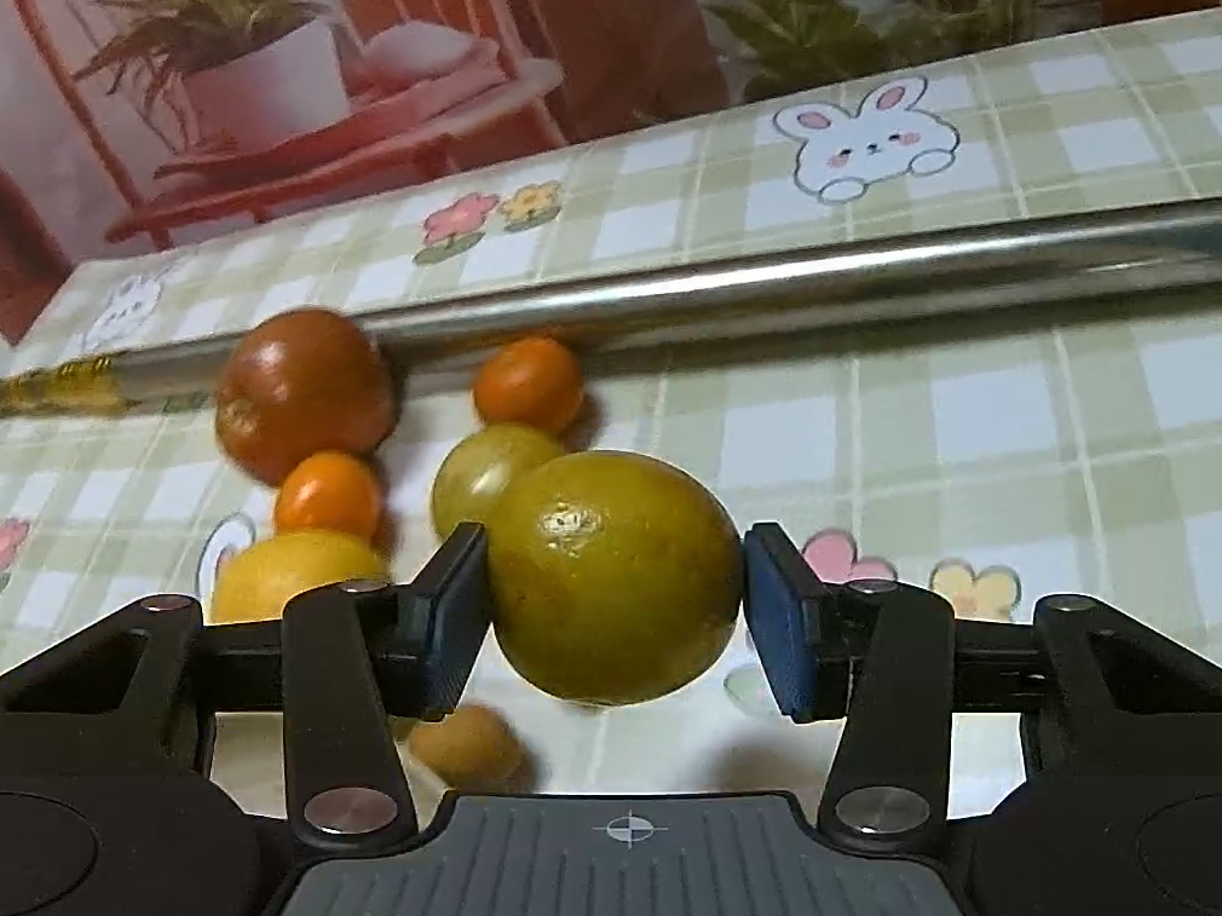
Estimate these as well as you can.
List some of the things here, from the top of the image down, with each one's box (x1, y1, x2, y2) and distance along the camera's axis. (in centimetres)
1. reddish-brown round fruit: [215, 309, 396, 486], 29.9 cm
2. small orange fruit: [473, 336, 584, 436], 29.4 cm
3. yellow fruit: [430, 424, 565, 540], 25.3 cm
4. yellow fruit: [488, 450, 743, 705], 12.6 cm
5. small orange fruit: [273, 450, 382, 537], 28.8 cm
6. yellow fruit: [211, 529, 390, 623], 23.6 cm
7. yellow fruit: [407, 703, 524, 791], 20.8 cm

